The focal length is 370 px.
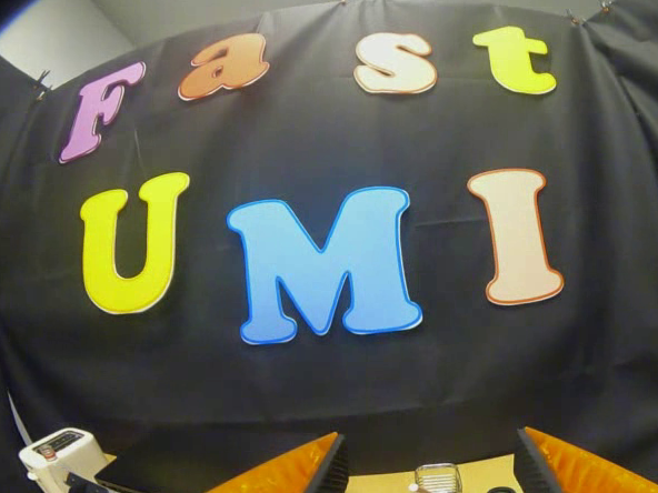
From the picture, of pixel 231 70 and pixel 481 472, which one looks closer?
pixel 481 472

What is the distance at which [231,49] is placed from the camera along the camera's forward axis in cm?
74.0

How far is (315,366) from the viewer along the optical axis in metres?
0.608

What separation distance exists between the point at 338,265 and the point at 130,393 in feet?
1.893

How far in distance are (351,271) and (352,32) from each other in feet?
2.101

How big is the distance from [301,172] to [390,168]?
16.4 cm

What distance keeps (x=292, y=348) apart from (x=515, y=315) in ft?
1.349

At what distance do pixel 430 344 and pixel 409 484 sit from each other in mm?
328

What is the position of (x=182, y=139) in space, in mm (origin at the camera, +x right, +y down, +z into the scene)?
(-331, -267, 705)

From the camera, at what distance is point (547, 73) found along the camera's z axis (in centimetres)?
63.8

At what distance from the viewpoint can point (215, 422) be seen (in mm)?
612

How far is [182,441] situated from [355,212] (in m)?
0.643

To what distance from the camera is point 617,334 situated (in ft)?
1.649

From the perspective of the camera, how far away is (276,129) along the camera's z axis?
0.680m

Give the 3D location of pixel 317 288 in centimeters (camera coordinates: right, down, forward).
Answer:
(-2.1, 8.1, 62.2)

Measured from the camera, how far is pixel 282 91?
27.40 inches

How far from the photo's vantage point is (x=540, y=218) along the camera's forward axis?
586mm

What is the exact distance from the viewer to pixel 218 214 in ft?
2.187

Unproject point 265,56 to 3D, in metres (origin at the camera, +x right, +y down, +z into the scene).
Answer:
(-0.182, -0.507, 0.724)
